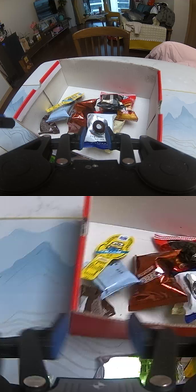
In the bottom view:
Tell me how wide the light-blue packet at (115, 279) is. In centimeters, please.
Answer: 5.0 centimetres
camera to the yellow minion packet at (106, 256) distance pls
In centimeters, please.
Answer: 31.8 centimetres
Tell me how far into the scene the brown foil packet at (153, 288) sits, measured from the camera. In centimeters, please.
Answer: 27.6 centimetres
